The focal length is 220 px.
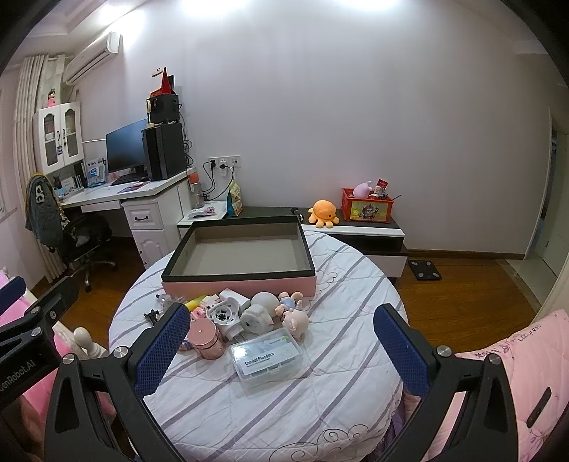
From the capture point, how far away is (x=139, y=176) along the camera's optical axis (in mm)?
1362

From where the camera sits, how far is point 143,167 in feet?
4.776

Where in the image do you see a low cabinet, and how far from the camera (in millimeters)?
[366, 235], 1256 millimeters

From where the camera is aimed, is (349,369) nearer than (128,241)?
Yes

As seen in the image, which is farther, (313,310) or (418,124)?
(418,124)

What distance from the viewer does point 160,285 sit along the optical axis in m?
0.417

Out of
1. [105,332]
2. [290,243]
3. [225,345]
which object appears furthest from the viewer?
[105,332]

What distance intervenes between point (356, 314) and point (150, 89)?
168.1 centimetres

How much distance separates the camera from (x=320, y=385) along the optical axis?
0.787 feet

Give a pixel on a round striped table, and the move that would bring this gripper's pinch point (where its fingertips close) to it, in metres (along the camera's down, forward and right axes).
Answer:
(341,384), offset (0.149, 0.108, 0.080)

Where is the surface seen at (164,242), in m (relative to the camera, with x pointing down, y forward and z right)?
(-0.007, 1.253, -0.732)

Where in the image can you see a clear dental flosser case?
[269, 357]

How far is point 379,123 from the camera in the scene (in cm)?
124.2

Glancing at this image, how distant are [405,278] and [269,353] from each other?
5.043 ft

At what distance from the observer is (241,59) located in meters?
1.103

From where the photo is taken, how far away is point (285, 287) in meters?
0.379

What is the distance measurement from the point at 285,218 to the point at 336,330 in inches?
12.97

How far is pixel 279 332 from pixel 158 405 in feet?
0.679

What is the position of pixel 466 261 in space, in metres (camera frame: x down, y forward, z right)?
(0.176, 1.581, 1.840)

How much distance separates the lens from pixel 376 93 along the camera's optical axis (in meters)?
1.138

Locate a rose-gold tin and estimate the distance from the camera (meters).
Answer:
[206, 338], 0.260 meters
